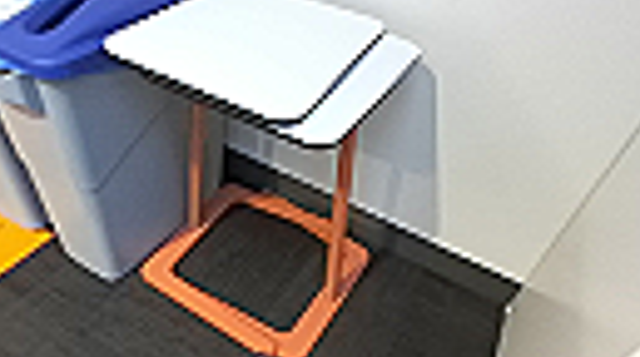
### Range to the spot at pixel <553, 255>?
1.054m

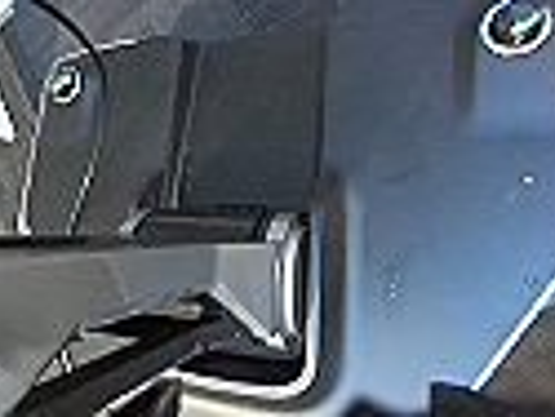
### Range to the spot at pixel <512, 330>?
0.340m

